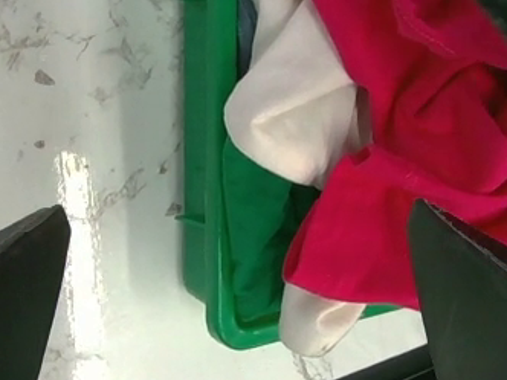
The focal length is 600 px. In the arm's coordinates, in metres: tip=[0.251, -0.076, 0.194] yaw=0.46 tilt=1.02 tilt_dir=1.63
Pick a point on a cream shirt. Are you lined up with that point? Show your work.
Cream shirt: at (293, 103)
Going straight down, the gripper lands at: (43, 187)
Error right in the image ≈ 0.077 m
Error up in the image ≈ 0.038 m
Image right, in the arm's axes = (cos(yaw), sin(yaw)) = (cos(0.46), sin(0.46)) = (0.896, 0.444)
Image up, in the arm's axes = (-sin(yaw), cos(yaw)) = (-0.444, 0.896)
Move = error right · image right + error up · image up = 0.077 · (0.896, 0.444) + 0.038 · (-0.444, 0.896) = (0.052, 0.068) m
Goal = tip + move = (0.251, -0.076) + (0.052, 0.068) = (0.303, -0.008) m
Distance to move = √(0.052² + 0.068²) = 0.086 m
Lined up (within 0.02 m)? 0.086 ≥ 0.02, so no
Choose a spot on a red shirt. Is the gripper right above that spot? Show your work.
Red shirt: at (431, 3)
Going straight down, the gripper lands at: (43, 187)
Error right in the image ≈ 0.098 m
Error up in the image ≈ 0.071 m
Image right, in the arm's axes = (cos(yaw), sin(yaw)) = (cos(0.46), sin(0.46)) = (0.896, 0.444)
Image up, in the arm's axes = (-sin(yaw), cos(yaw)) = (-0.444, 0.896)
Move = error right · image right + error up · image up = 0.098 · (0.896, 0.444) + 0.071 · (-0.444, 0.896) = (0.056, 0.107) m
Goal = tip + move = (0.251, -0.076) + (0.056, 0.107) = (0.307, 0.031) m
Distance to move = √(0.056² + 0.107²) = 0.121 m
Lined up (within 0.02 m)? 0.121 ≥ 0.02, so no
